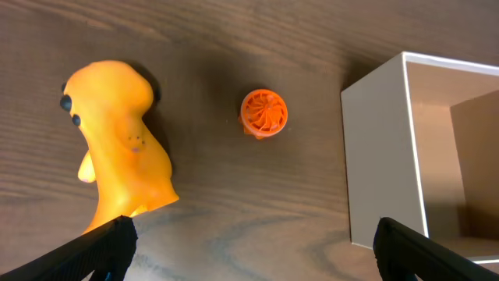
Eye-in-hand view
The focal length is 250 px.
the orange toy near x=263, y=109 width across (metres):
0.05
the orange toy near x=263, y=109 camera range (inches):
11
